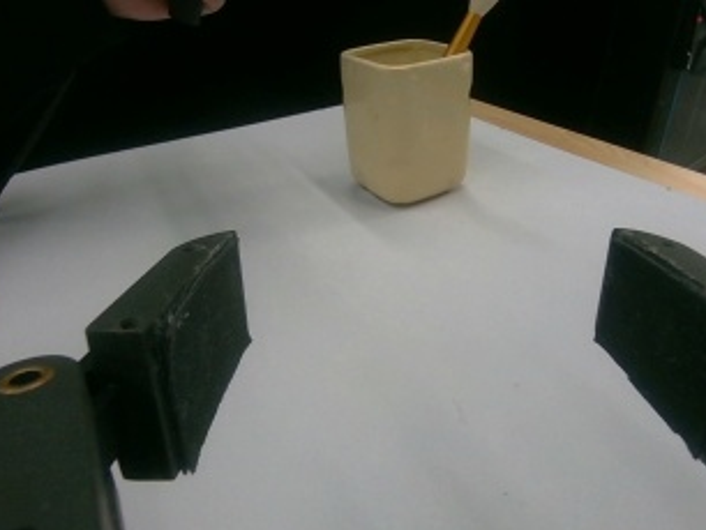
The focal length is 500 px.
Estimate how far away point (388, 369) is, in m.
0.262
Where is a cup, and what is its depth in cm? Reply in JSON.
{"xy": [409, 114], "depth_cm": 36.3}
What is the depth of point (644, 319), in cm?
9.4
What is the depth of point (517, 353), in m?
0.267
